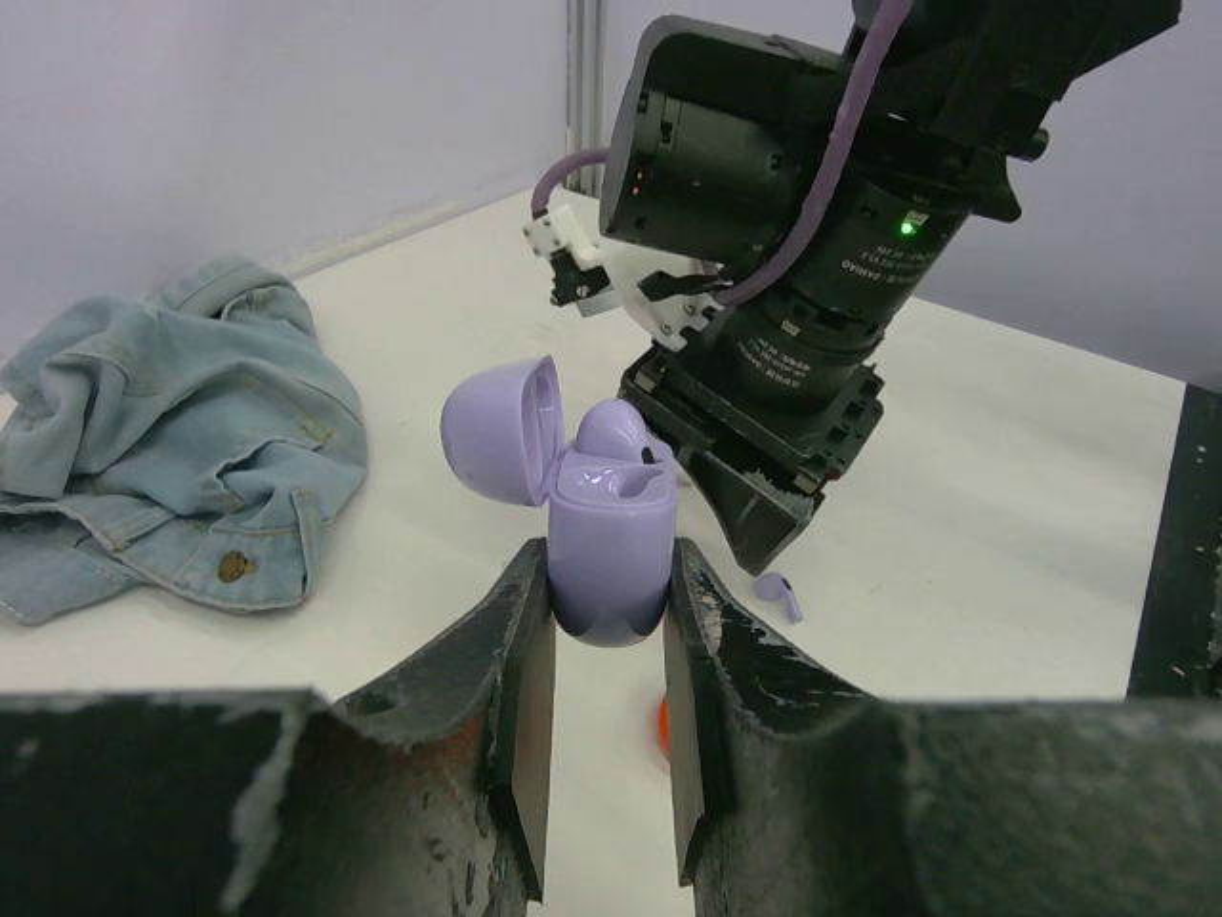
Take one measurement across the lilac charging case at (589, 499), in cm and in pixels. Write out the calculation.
Actual span ≈ 4.6 cm
Edges: (498, 369), (663, 606)
Span in the image = √((663 − 498)² + (606 − 369)²) = 289 px
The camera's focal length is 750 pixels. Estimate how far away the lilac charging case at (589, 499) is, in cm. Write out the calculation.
Depth = focal length × actual span / span in the image = 750 × 4.6 / 289 = 11.9 cm
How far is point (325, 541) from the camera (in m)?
0.43
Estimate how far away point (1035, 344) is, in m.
0.66
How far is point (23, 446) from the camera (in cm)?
37.0
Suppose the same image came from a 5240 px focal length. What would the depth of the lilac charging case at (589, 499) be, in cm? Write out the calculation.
Depth = focal length × actual span / span in the image = 5240 × 4.6 / 289 = 83.4 cm
